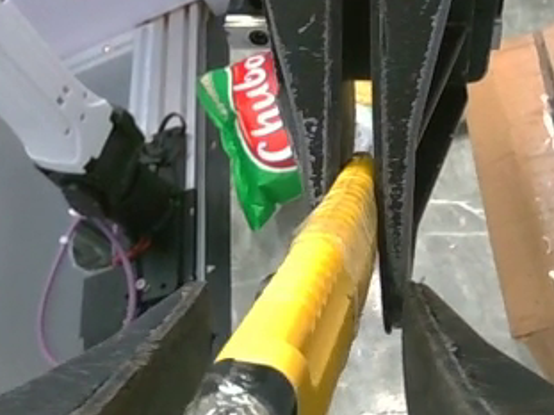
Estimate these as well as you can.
What's the depth of the surface at column 398, row 170 in this frame in centimetres? Round it. Answer: Around 15 centimeters.
Q: distance between the surface at column 398, row 170 and the surface at column 105, row 171 in centimetres? Round it. Answer: Around 49 centimeters.
Tell me if the surface at column 84, row 127 is beyond 100 centimeters from the camera. Answer: No.
